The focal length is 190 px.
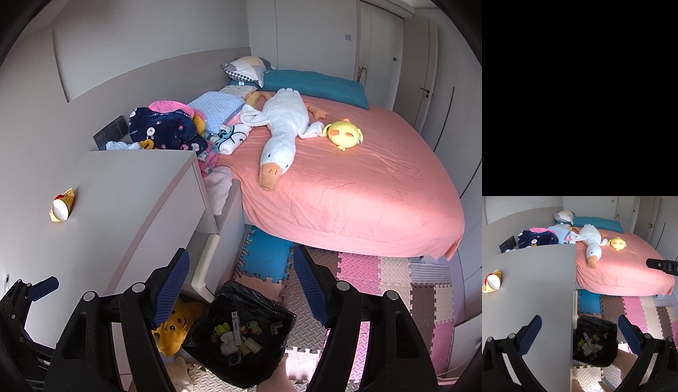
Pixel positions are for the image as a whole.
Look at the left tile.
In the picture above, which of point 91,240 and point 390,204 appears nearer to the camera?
point 91,240

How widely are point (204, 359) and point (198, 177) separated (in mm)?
660

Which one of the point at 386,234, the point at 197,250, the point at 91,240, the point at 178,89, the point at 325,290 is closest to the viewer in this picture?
the point at 325,290

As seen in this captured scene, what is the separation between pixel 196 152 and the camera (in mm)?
647

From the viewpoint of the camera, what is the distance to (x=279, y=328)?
0.690 m

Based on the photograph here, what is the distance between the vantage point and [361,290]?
773mm

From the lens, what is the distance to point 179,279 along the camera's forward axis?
0.311ft

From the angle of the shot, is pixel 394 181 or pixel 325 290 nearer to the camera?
pixel 325 290

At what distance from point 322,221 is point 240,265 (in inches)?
19.41

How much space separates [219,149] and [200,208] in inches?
16.44

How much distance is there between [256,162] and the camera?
0.775 meters

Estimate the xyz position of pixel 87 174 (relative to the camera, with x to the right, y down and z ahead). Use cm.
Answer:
(-44.2, -8.1, 39.0)

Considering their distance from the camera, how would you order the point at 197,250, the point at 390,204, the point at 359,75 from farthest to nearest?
1. the point at 359,75
2. the point at 390,204
3. the point at 197,250

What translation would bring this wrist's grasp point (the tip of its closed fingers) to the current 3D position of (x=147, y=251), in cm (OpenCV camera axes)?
(-16.1, 4.6, 15.1)

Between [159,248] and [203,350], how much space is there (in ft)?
1.855

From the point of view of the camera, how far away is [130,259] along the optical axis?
0.237 metres

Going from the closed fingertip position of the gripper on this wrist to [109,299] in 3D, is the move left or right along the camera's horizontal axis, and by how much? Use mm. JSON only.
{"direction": "left", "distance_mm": 66}

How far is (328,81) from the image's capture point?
1344 millimetres

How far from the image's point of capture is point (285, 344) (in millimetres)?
509

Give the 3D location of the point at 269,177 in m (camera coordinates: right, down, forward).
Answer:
(0.108, -0.096, 0.697)

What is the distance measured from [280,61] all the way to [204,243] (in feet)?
8.915

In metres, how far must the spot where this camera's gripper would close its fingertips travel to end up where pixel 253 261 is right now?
0.910

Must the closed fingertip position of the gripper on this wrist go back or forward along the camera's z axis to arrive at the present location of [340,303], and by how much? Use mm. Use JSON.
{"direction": "back", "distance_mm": 66}

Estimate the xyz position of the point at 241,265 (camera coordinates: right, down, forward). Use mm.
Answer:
(0, 342, 981)

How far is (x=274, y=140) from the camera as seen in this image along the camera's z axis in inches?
29.45

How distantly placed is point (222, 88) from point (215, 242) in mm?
1440
